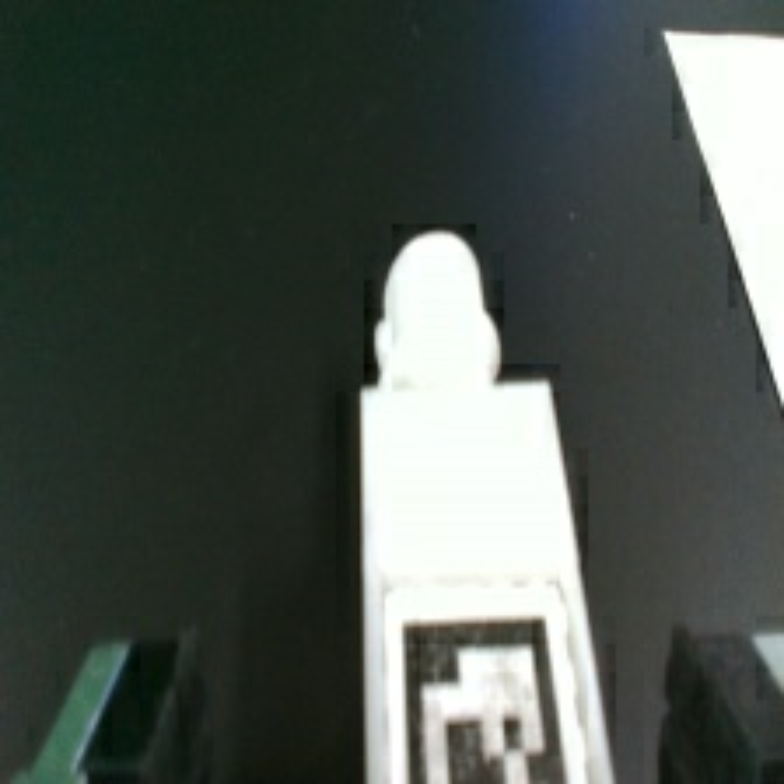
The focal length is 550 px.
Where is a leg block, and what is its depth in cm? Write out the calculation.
Position in the image: (456, 526)
Edge pixels: (363, 510), (570, 506)
Size in pixels = √((570 − 363)² + (510 − 506)²) = 207 px
Physical size ≈ 3.0 cm
Depth = focal length × physical size / size in pixels = 550 × 3.0 / 207 = 8.0 cm
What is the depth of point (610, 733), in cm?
9.9
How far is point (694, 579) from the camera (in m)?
0.111
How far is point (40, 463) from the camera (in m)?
0.114
